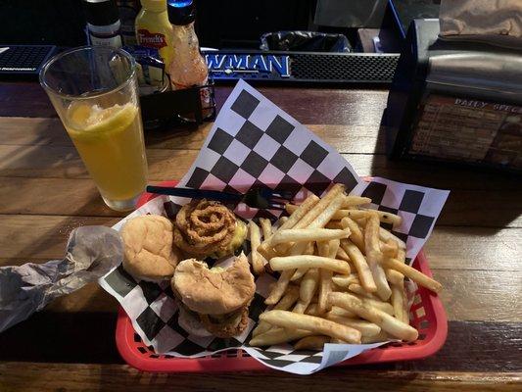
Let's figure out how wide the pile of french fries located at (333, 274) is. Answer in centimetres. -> roughly 15.6 centimetres
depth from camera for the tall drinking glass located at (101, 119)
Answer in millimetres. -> 573 millimetres, roughly.
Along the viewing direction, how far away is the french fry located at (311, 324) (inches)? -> The french fry located at (311, 324) sits about 20.8 inches away.
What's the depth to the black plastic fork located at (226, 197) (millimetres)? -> 627 millimetres.
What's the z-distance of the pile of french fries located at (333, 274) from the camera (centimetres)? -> The camera is 57.3 centimetres from the pile of french fries located at (333, 274).
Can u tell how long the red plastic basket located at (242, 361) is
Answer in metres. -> That's around 0.254 metres.
